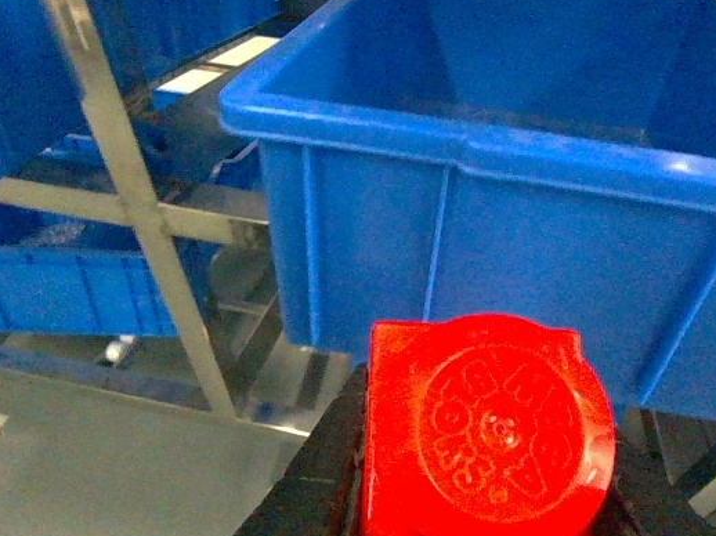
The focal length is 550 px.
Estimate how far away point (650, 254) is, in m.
0.26
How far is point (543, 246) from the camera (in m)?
0.27
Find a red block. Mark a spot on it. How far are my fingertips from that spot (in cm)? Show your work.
Where the fingertips would meet: pixel (458, 383), depth ~ 10.1 cm
Red block: pixel (487, 438), depth ~ 7.1 cm
Ahead = object depth - fingertip depth = 7.1 - 10.1 = -3.0 cm
Right of the fingertips ~ 0.1 cm
Down from the fingertips ~ 0.0 cm
Straight-line distance = sqrt(ahead**2 + right**2 + down**2) = sqrt((-3.0)**2 + 0.1**2 + 0.0**2) = 3.0 cm
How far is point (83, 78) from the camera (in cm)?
40.0
